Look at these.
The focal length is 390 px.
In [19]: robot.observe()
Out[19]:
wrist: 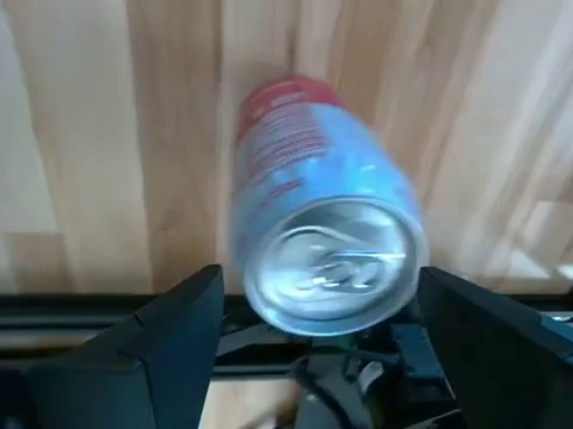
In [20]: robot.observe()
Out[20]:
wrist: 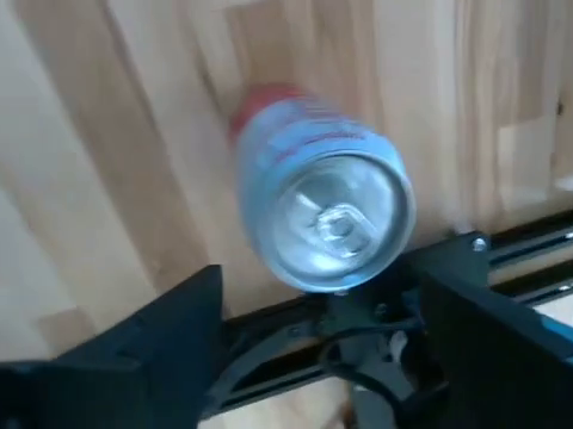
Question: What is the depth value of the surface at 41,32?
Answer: Depth: 19.6 cm.

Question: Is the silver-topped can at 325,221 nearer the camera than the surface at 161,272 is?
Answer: Yes

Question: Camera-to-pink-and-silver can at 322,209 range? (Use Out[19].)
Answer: I'd say 11.2 cm.

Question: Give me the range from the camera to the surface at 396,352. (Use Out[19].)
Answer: 24.7 cm or so.

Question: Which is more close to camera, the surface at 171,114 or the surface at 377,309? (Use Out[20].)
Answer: The surface at 171,114, I think.

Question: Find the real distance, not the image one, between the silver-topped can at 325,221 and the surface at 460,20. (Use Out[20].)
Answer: ~17.9 cm

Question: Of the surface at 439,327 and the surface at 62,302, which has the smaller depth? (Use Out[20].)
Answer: The surface at 439,327 sits closer.

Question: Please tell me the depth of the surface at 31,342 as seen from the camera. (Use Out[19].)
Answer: I'd estimate 26.3 cm.

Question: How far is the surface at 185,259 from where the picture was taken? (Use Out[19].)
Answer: The surface at 185,259 sits about 26.1 cm away.

